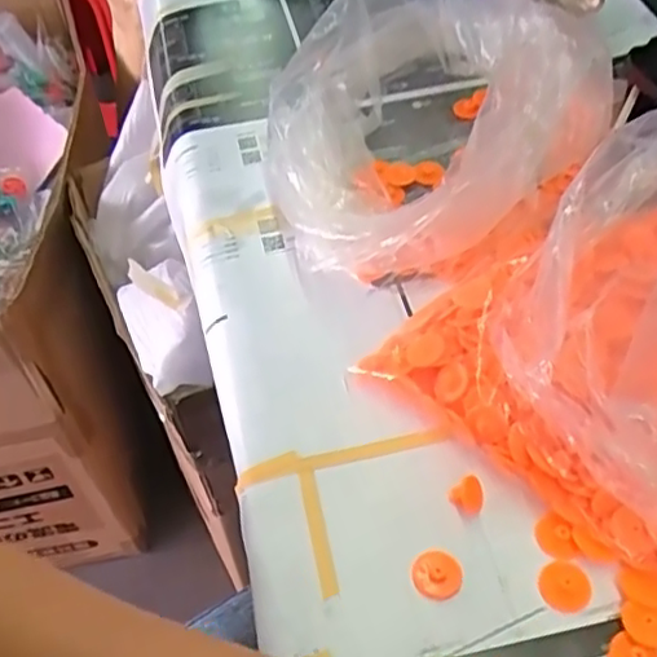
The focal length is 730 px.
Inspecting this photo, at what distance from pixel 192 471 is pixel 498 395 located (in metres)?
0.413

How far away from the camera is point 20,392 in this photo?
0.763m

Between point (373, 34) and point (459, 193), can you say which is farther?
point (373, 34)

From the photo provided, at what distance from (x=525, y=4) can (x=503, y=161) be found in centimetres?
10.1

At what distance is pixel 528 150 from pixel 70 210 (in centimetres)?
54.0

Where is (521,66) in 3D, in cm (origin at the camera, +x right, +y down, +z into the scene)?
(10.7, -14.4, 40.9)

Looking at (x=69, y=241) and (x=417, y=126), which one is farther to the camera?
(x=69, y=241)

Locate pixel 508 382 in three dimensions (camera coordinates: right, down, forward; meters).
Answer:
(0.089, 0.027, 0.363)

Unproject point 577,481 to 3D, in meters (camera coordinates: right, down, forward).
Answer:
(0.116, 0.071, 0.342)

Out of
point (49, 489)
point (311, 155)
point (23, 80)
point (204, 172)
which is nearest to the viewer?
point (311, 155)

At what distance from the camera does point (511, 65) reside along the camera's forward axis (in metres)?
0.406

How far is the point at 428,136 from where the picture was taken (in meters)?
0.527

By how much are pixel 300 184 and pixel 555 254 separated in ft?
0.542

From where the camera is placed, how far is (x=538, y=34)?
0.423 m

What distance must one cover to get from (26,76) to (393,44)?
753mm

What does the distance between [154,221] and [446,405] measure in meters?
0.485

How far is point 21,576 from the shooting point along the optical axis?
0.969 feet

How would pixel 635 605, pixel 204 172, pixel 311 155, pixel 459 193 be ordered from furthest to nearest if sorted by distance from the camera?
pixel 204 172 → pixel 311 155 → pixel 459 193 → pixel 635 605

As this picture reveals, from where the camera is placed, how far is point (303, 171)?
0.467m

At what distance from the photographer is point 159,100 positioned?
0.596m

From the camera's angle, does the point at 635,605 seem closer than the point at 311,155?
Yes

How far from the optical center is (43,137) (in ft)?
2.952

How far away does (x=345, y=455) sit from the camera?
0.380 metres
